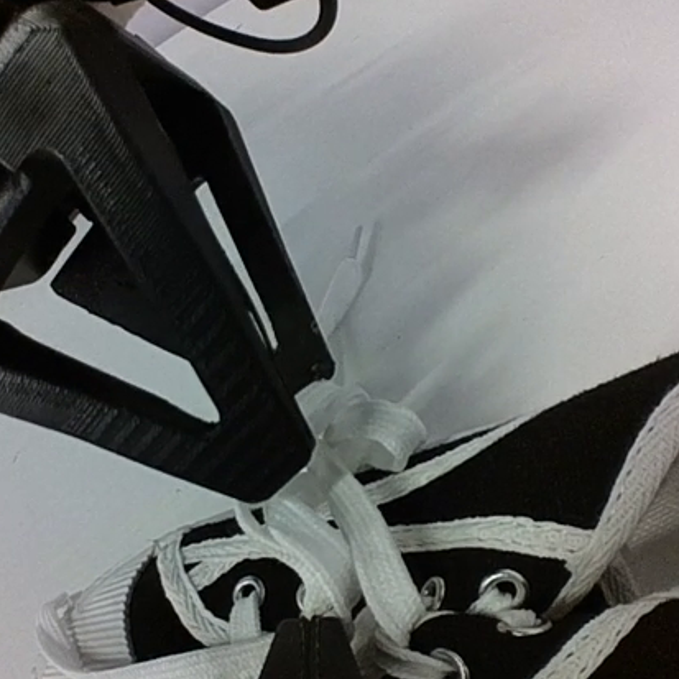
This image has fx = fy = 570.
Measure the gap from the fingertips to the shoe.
9.0 centimeters
